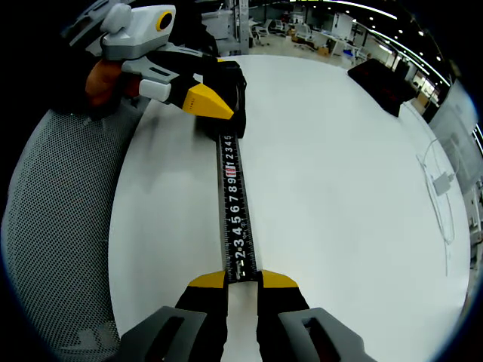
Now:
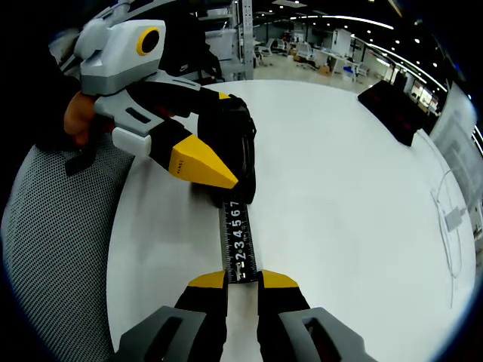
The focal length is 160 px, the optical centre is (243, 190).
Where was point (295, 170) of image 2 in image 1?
[283, 120]
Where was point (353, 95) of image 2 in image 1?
[343, 70]
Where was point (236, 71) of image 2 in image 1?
[232, 49]
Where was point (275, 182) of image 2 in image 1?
[266, 128]
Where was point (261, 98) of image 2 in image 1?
[256, 69]
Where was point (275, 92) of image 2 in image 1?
[269, 65]
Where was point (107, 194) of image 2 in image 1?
[116, 149]
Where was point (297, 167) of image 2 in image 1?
[285, 119]
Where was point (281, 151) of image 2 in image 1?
[272, 108]
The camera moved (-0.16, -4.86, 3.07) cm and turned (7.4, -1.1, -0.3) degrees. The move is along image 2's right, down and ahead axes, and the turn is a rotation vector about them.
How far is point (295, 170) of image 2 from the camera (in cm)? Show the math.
Match in image 1: (283, 120)
Lens distortion: too large to triangulate
Estimated depth ≈ 19.7 cm
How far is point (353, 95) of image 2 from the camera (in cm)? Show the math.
Match in image 1: (343, 70)
Lens distortion: too large to triangulate
Estimated depth ≈ 37.6 cm
